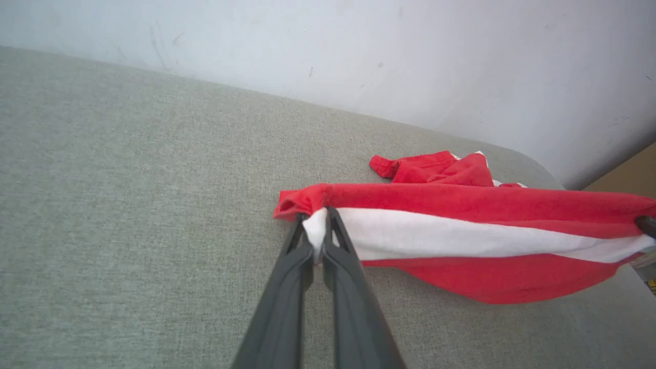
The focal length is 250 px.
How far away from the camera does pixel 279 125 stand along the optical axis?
1.016 ft

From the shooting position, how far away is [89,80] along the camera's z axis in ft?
0.868

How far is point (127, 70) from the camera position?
11.91 inches

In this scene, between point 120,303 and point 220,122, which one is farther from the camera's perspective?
point 220,122

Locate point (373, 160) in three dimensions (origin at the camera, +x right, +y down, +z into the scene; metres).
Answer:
(0.056, -0.021, 0.300)

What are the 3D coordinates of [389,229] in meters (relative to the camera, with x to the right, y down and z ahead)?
(0.034, 0.028, 0.136)

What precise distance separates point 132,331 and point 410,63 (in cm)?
54.0

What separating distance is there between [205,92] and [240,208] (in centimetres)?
19.2

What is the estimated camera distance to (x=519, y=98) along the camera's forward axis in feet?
1.909

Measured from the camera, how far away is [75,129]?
0.689 ft

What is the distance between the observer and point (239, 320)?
0.156 metres

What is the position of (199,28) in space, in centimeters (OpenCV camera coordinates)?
(-20.3, -24.0, 40.1)

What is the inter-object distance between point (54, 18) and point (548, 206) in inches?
25.67

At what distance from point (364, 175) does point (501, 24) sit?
423mm

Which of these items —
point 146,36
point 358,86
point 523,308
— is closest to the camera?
point 523,308

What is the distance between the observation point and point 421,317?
199mm

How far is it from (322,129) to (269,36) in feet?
0.702

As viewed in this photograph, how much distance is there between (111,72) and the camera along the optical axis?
0.950 ft

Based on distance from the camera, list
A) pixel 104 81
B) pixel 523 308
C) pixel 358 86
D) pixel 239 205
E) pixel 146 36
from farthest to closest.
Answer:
pixel 358 86, pixel 146 36, pixel 104 81, pixel 523 308, pixel 239 205

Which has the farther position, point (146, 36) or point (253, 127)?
point (146, 36)

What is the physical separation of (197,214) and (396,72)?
1.489 ft

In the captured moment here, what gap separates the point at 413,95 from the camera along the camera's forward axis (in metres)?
0.545
